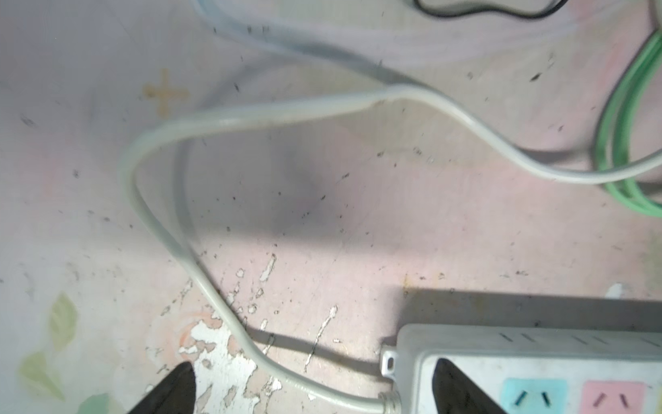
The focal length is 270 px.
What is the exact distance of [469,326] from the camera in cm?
16.4

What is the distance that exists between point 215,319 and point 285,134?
108 mm

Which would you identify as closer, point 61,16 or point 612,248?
point 61,16

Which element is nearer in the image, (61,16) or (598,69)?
(61,16)

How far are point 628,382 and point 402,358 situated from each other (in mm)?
112

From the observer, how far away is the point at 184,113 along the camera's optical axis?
0.145m

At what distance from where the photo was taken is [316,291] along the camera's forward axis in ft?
0.516

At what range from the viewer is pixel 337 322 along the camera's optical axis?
159mm

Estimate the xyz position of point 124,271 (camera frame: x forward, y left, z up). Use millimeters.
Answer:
(145, 118, -34)

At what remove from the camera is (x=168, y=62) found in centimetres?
14.3

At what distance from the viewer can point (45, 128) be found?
13.8 centimetres

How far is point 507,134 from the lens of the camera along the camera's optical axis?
0.165 m

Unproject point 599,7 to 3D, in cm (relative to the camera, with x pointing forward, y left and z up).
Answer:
(16.7, -14.8, 10.4)

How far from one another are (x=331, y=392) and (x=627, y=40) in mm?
253

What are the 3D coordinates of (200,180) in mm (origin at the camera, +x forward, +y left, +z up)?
(148, 74, 13)

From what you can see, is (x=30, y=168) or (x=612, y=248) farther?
(x=612, y=248)

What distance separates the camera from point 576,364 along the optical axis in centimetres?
14.2

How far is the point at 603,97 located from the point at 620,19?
0.040 meters

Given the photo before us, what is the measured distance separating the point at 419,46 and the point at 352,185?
3.19 inches

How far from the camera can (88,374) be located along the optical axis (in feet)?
0.478

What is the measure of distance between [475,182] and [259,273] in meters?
0.135
